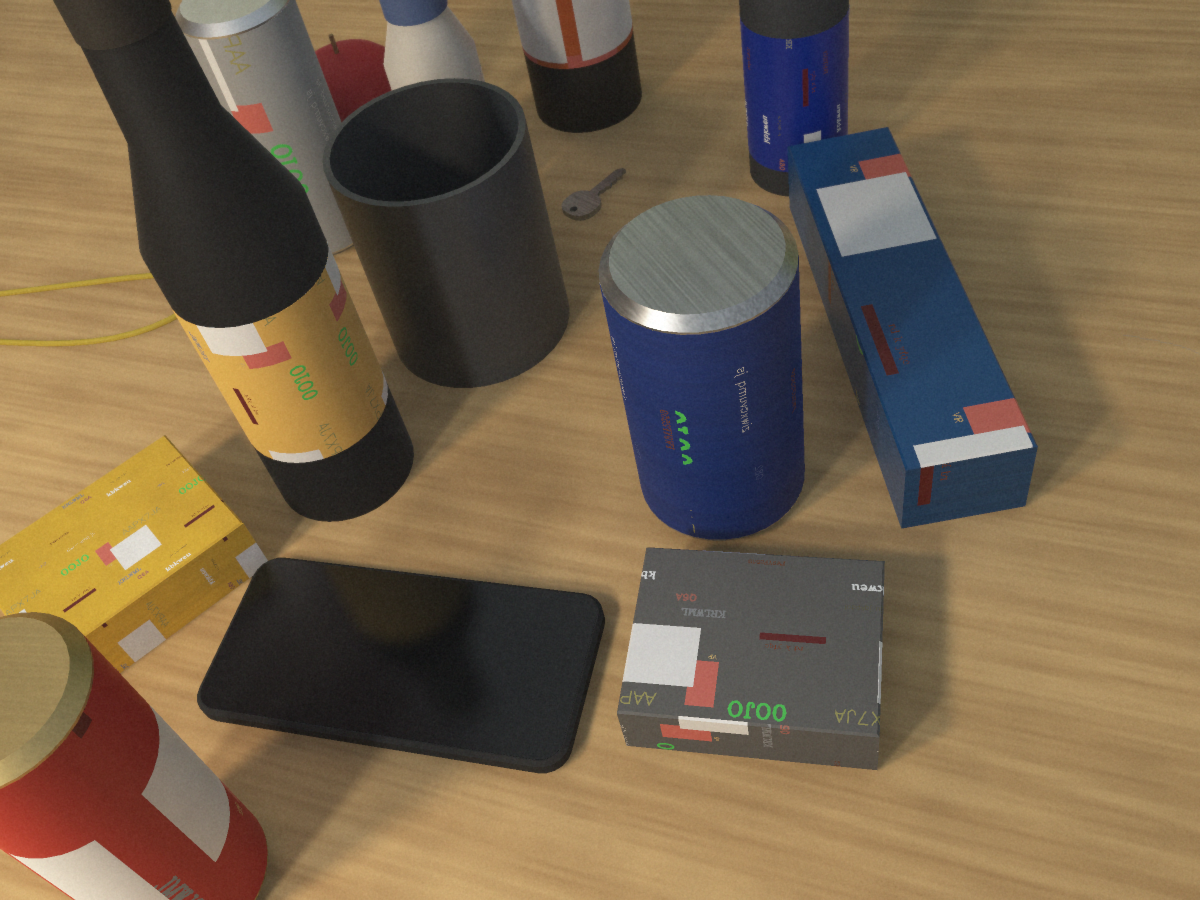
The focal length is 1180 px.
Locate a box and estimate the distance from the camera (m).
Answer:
[130, 555], 0.463 m

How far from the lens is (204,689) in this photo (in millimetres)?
444

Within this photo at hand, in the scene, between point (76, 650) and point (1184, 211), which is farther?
point (1184, 211)

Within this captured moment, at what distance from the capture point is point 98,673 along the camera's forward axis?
0.311m

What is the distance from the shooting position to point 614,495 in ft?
1.586

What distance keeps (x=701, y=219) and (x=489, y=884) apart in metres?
0.232

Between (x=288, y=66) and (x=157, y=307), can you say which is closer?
(x=288, y=66)

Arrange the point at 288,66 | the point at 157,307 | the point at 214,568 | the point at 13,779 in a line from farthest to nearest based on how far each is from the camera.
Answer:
the point at 157,307 → the point at 288,66 → the point at 214,568 → the point at 13,779

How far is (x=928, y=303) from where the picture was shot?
47.3 centimetres

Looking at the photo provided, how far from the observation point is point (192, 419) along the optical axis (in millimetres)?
549

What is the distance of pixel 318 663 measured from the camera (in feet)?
1.456

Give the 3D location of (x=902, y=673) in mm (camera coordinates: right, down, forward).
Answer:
(106, 78, 414)

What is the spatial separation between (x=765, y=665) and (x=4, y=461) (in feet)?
1.223

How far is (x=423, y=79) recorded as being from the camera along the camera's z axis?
54.7 cm

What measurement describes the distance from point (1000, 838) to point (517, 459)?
239 millimetres

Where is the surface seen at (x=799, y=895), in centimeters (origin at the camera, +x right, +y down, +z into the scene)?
(6.3, 14.0, 37.2)

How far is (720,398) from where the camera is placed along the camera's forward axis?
39.3cm

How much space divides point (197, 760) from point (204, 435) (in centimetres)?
21.1
